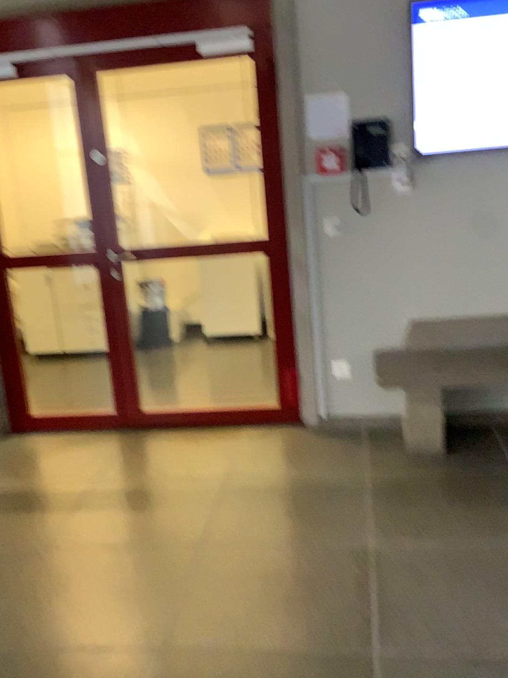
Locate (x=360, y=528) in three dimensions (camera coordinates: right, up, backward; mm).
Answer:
(444, -791, -3190)

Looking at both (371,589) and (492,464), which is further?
(492,464)

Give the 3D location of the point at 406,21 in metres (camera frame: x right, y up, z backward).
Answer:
(0.76, 1.57, -3.76)

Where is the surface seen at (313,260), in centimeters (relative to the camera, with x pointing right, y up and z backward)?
(33, 42, -413)

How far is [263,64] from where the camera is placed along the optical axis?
13.1ft

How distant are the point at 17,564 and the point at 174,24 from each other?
9.08 feet

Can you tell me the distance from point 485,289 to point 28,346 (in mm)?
2793

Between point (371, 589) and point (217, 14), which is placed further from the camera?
point (217, 14)

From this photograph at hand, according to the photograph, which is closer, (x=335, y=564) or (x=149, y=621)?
(x=149, y=621)

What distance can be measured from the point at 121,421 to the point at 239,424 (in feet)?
2.32

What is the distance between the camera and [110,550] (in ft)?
10.5

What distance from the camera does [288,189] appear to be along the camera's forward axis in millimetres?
4116

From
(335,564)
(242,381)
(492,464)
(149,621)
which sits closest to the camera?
(149,621)

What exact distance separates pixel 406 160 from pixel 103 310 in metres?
1.92

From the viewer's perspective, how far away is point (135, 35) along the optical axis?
4021 millimetres

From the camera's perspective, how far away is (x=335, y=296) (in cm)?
417

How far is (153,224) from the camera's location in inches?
174

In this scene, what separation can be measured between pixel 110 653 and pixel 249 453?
174cm

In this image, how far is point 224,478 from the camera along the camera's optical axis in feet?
12.5

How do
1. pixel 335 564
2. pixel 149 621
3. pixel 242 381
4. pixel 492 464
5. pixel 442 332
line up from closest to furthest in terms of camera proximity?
pixel 149 621
pixel 335 564
pixel 492 464
pixel 442 332
pixel 242 381

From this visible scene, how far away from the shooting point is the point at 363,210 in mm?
4042

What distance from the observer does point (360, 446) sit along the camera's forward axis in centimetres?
415

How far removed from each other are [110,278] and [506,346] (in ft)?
7.27
